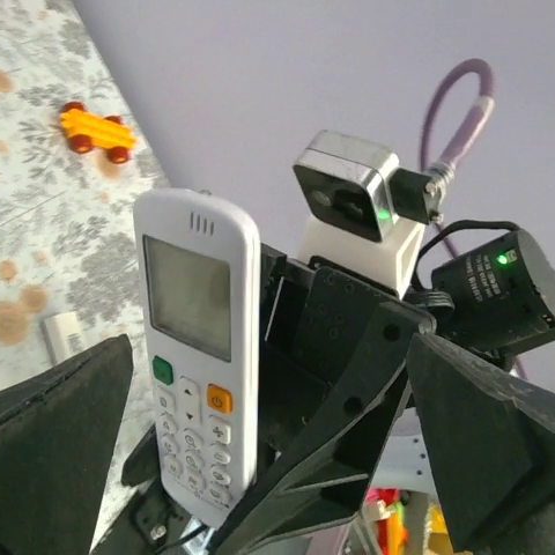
How far apart sideways are the gripper tips and the white oblong plastic remote control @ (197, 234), and in what direction? Give it in m.
left by 0.02
